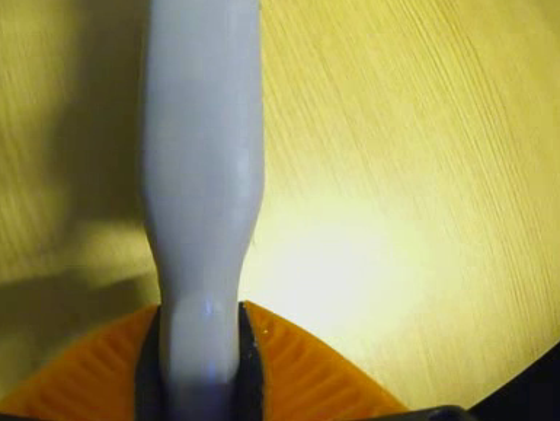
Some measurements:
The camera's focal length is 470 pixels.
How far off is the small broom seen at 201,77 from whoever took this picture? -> approx. 10.1 cm
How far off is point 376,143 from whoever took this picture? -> approx. 19.9 cm
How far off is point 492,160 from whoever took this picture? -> approx. 22.1 cm
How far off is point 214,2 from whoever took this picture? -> approx. 10.0 cm
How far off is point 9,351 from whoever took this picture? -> approx. 15.0 cm
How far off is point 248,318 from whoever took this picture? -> approx. 13.1 cm
